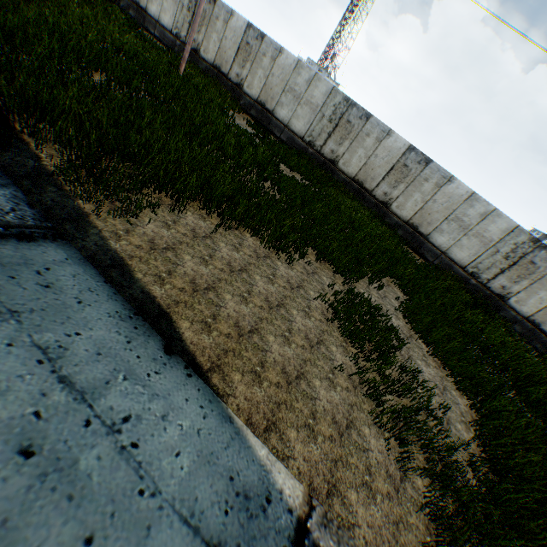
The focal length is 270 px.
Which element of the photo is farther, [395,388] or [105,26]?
[105,26]

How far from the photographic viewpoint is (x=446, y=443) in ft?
15.0

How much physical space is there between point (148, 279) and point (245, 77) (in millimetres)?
16518

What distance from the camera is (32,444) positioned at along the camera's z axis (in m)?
1.84

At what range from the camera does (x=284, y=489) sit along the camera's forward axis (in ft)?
9.51

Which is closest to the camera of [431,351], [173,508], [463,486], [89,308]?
[173,508]

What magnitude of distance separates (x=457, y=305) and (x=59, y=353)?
39.6ft

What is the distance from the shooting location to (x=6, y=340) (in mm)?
2234

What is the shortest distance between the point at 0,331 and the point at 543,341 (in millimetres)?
19228

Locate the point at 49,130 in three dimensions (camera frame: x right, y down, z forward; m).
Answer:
(-3.89, -2.48, 4.74)

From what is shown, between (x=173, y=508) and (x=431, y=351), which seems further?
(x=431, y=351)

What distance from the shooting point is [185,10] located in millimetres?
16219

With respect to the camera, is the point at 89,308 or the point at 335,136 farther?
the point at 335,136

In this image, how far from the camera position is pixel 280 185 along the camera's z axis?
9523mm

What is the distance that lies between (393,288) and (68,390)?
8984 millimetres

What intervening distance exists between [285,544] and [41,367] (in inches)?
103

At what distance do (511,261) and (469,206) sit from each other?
3251 millimetres

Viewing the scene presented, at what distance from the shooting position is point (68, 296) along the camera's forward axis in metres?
2.99

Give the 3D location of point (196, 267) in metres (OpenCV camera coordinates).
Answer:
(-1.33, -0.11, 4.70)

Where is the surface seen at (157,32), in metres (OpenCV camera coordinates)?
(-7.37, -15.31, 17.41)

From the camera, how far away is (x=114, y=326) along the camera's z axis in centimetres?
309

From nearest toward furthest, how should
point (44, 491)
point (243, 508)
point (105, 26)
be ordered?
point (44, 491) → point (243, 508) → point (105, 26)

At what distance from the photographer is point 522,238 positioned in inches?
493
